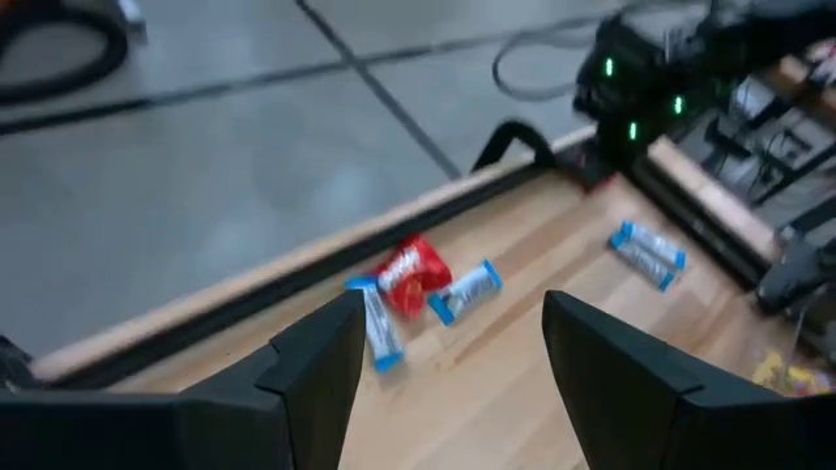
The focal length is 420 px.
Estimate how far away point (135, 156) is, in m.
1.468
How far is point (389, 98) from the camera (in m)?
2.078
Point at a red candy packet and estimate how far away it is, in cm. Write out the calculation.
Pixel: (413, 273)
Edge pixels: (388, 300), (436, 254)
Apparent size = √((436 − 388)² + (300 − 254)²) = 66 px
Real size ≈ 7.2 cm
Depth = focal length × real size ÷ apparent size = 420 × 7.2 ÷ 66 = 45.8 cm
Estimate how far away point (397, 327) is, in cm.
42.3
